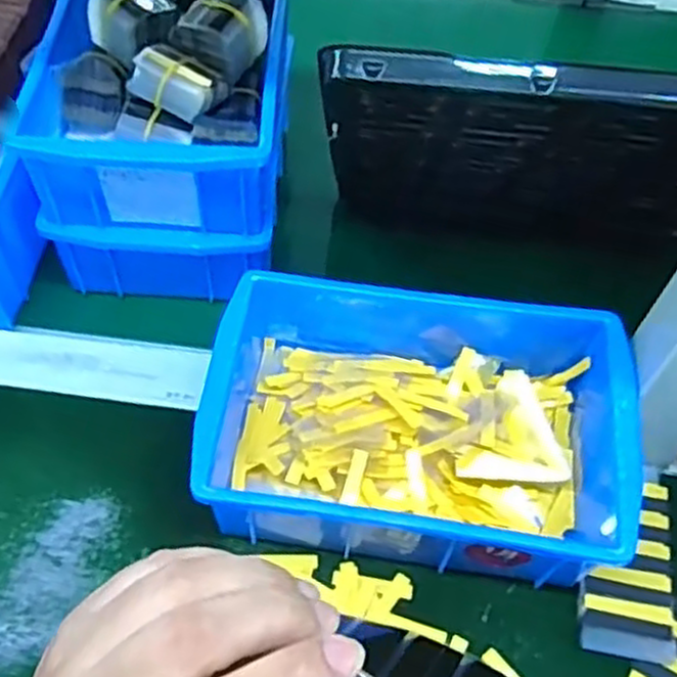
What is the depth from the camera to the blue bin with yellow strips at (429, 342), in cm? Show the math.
Edges: (195, 416), (646, 467)
True span across the view ≈ 23.5 cm
Apparent span = √((646 - 195)² + (467 - 416)²) = 454 px
Focal length ≈ 760 px
Depth = focal length × true span / apparent span = 760 × 23.5 / 454 = 39.3 cm
